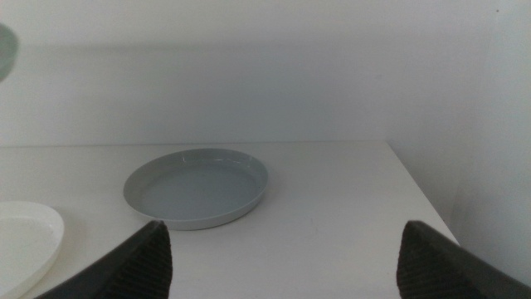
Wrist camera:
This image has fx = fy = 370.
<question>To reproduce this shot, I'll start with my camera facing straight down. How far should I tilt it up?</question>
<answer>66 deg</answer>
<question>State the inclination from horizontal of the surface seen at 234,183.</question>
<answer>1 deg</answer>
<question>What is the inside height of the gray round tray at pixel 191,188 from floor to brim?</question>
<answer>16mm</answer>
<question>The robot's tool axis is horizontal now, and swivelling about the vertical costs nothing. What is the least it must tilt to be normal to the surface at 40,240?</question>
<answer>89 deg</answer>
